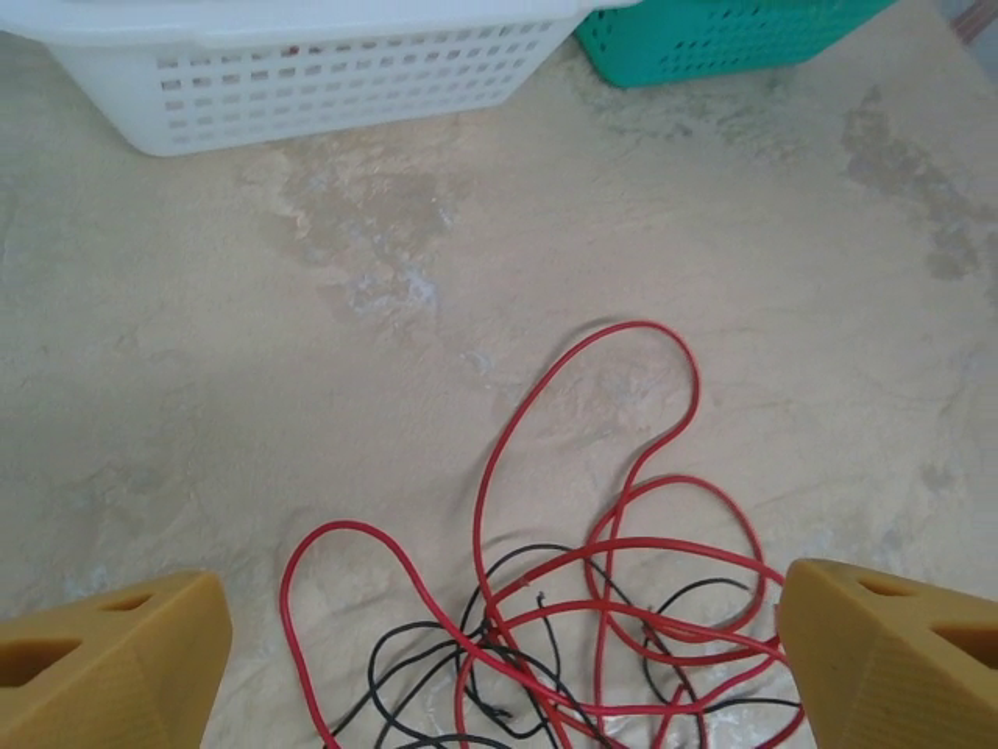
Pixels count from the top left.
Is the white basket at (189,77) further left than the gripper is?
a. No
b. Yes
b. Yes
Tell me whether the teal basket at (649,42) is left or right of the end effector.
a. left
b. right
b. right
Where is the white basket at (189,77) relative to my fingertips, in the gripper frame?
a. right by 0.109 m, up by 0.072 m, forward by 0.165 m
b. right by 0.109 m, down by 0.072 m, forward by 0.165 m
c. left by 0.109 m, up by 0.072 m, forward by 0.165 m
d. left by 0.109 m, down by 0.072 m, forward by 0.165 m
c. left by 0.109 m, up by 0.072 m, forward by 0.165 m
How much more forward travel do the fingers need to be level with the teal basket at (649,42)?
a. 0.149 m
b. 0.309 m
b. 0.309 m
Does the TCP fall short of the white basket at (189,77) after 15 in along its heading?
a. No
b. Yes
a. No
